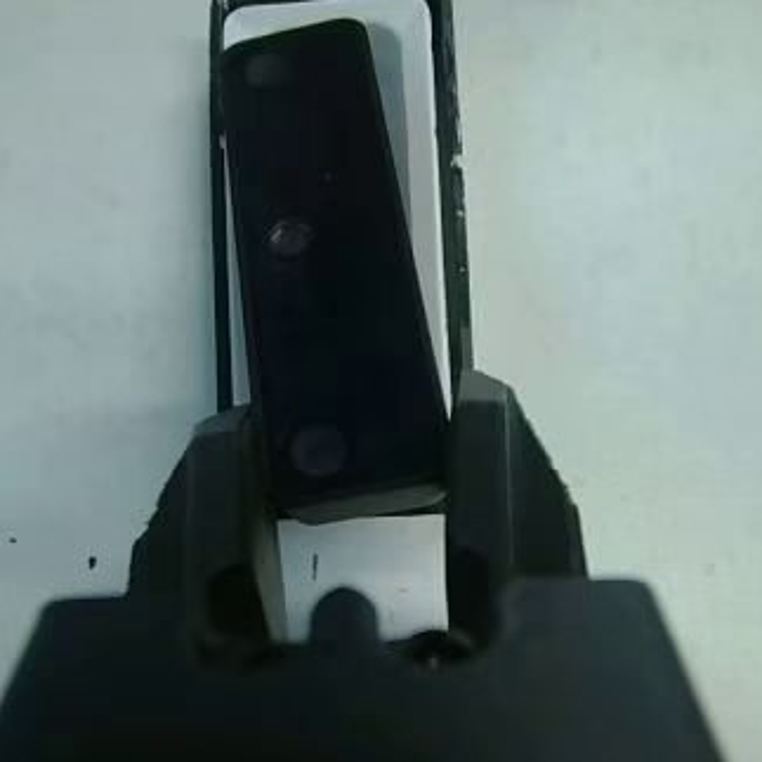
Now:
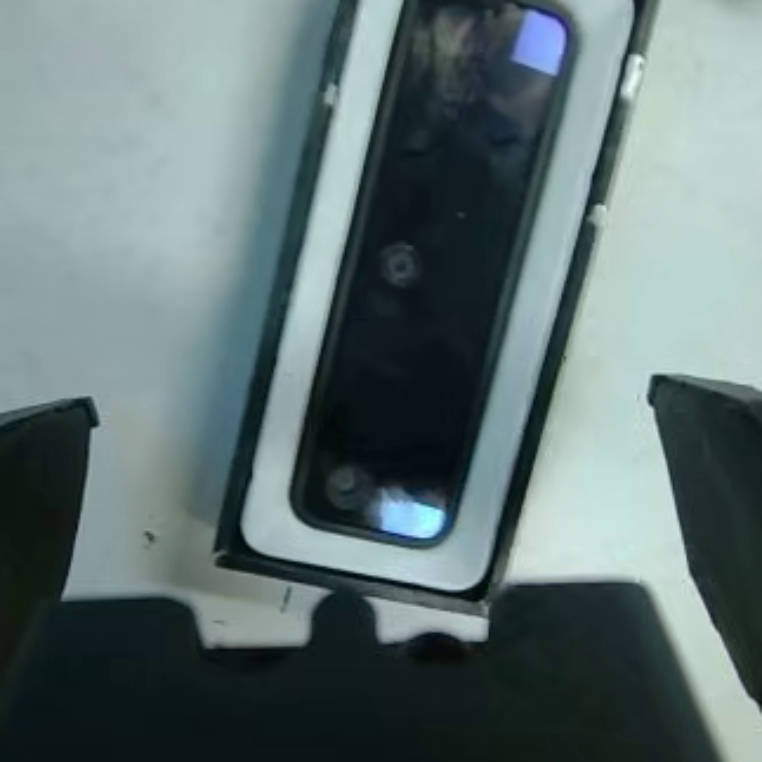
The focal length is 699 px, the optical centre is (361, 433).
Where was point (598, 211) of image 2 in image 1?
[458, 159]
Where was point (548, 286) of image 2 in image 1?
[432, 225]
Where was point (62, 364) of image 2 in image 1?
[84, 416]
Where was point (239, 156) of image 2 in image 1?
[183, 223]
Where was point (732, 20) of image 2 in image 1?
[543, 2]
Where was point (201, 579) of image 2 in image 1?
hidden
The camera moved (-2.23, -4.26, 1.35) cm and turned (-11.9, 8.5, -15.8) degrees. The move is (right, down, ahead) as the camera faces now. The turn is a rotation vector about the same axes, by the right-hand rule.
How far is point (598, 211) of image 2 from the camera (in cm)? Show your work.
In image 1: (458, 159)
Lens distortion: small
Corrected for the turn = (458, 159) rotated by (11.9, -8.5, 15.8) degrees = (457, 10)
Parallax in y = 10 - 211 = -201 px
Pixels from centre = 10 - 433 = -423 px
Depth = (focal length * move down - pixels from centre * move ahead) / parallax = (699 * (-4.26) - (-423) * 1.35) / (-201) = (-2977.74 - (-571.05)) / (-201) = -2406.69 / (-201) = 12.0 cm
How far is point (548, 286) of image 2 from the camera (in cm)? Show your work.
In image 1: (432, 225)
Lens distortion: small
Corrected for the turn = (432, 225) rotated by (11.9, -8.5, 15.8) degrees = (410, 75)
Parallax in y = 75 - 286 = -211 px
Pixels from centre = 75 - 433 = -358 px
Depth = (focal length * move down - pixels from centre * move ahead) / parallax = (699 * (-4.26) - (-358) * 1.35) / (-211) = (-2977.74 - (-483.3)) / (-211) = -2494.44 / (-211) = 11.8 cm
